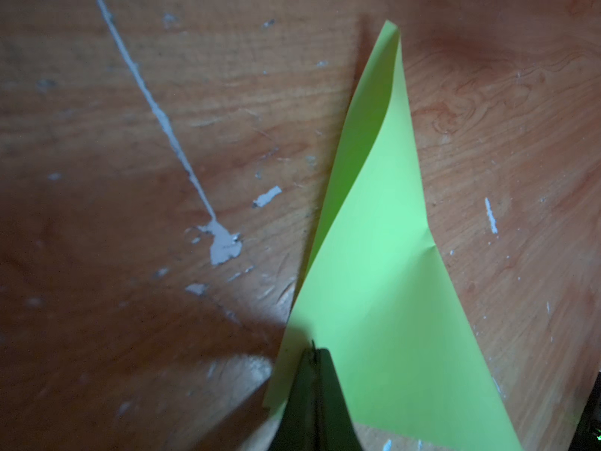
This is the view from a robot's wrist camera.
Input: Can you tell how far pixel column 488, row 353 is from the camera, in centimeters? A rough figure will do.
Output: 17 cm
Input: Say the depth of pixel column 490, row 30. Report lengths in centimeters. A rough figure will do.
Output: 15 cm
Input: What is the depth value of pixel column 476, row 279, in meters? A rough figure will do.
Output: 0.16 m
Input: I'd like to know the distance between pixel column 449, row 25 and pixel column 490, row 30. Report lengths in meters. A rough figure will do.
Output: 0.05 m
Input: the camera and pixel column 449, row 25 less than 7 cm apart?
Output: no
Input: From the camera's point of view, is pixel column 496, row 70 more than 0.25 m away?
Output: no
